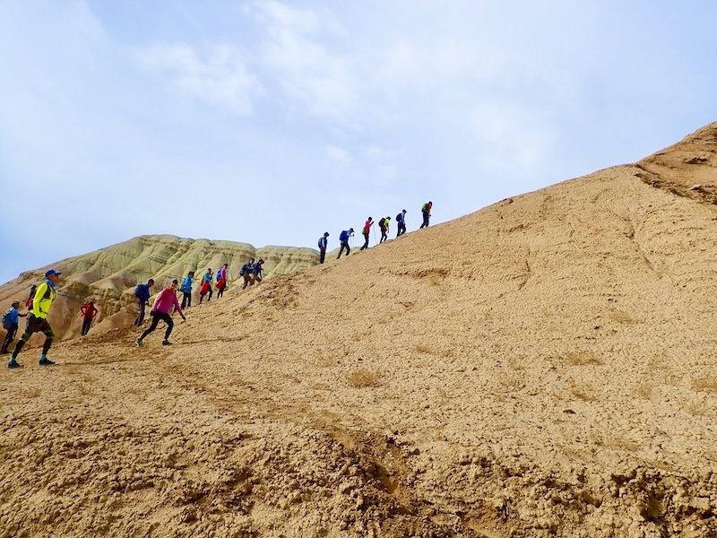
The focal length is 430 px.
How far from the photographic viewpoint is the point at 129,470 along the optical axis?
3564 mm

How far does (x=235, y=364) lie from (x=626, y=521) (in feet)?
19.6

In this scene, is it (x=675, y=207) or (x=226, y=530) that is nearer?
(x=226, y=530)

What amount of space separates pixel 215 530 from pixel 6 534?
1465 millimetres

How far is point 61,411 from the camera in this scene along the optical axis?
4.50 meters

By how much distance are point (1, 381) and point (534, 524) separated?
702 cm

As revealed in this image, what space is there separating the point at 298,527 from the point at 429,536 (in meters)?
0.95

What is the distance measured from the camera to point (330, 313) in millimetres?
10523

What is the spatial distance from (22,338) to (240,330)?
4.14 meters

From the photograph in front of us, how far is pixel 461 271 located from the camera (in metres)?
11.2

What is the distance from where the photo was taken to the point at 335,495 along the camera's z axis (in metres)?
3.35

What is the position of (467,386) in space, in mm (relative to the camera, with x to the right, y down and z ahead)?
(1475, 1584, 5781)

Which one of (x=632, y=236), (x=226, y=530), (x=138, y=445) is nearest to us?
(x=226, y=530)

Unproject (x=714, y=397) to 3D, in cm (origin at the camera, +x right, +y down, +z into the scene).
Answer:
(402, 145, 482)

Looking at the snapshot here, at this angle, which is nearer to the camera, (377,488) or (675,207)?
(377,488)

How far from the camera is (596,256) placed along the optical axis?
386 inches

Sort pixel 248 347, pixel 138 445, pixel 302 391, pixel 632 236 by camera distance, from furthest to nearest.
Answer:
1. pixel 632 236
2. pixel 248 347
3. pixel 302 391
4. pixel 138 445

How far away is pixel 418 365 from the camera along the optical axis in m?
6.79

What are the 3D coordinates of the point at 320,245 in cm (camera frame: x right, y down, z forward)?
(-171, -107, 1922)

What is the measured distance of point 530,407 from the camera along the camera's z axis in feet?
16.7

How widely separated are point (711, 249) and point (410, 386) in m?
7.09

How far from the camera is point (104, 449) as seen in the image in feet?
12.5
